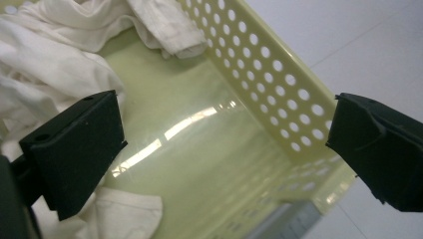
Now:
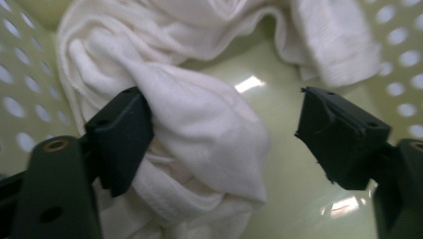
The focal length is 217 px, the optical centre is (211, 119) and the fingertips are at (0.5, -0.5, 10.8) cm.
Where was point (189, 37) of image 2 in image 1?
[74, 35]
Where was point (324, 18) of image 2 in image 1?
[154, 14]
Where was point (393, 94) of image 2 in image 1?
[219, 55]
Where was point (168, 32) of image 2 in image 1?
[57, 31]
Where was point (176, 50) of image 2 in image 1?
[67, 44]
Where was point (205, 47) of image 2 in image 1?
[92, 44]
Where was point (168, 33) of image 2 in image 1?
[57, 32]
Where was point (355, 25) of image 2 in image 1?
[177, 17]
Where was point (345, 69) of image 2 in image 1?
[176, 41]
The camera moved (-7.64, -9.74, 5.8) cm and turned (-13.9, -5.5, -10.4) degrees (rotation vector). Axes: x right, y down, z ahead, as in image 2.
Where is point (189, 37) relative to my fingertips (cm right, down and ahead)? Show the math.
Match in image 1: (74, 35)
Lens distortion: small
Without the rotation = (74, 35) rotated by (13.9, 5.5, 10.4) degrees = (107, -51)
Disparity in y = -51 - 37 = -88 px
Pixels from centre = -51 - 119 = -170 px
Depth = (focal length * move down - pixels from centre * move ahead) / disparity = (217 * (-9.74) - (-170) * 5.8) / (-88) = (-2113.58 - (-986)) / (-88) = -1127.58 / (-88) = 12.8 cm
Right of the camera = (x - centre x) * depth / focal length = (189 - 211) * 12.8 / 217 = -1.3 cm
Down from the camera = (y - centre y) * depth / focal length = (37 - 119) * 12.8 / 217 = -4.8 cm
Offset = (right, down, depth) - fingertips = (-1.3, -4.8, 12.8) - (0.5, -0.5, 10.8) = (-1.8, -4.3, 2.0) cm
Is that point where the fingertips would close? no
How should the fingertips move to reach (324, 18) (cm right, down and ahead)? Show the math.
Match in image 1: (154, 14)
Lens distortion: small
Without the rotation = (154, 14) rotated by (13.9, 5.5, 10.4) degrees = (196, -67)
Disparity in x = 196 - 324 = -128 px
Pixels from centre = 196 - 211 = -15 px
Depth = (focal length * move right - pixels from centre * move ahead) / disparity = (217 * (-7.64) - (-15) * 5.8) / (-128) = (-1657.88 - (-87)) / (-128) = -1570.88 / (-128) = 12.3 cm
Right of the camera = (x - centre x) * depth / focal length = (324 - 211) * 12.3 / 217 = 6.4 cm
Down from the camera = (y - centre y) * depth / focal length = (18 - 119) * 12.3 / 217 = -5.7 cm
Offset = (right, down, depth) - fingertips = (6.4, -5.7, 12.3) - (0.5, -0.5, 10.8) = (5.9, -5.2, 1.5) cm
Is that point where the fingertips would close? no
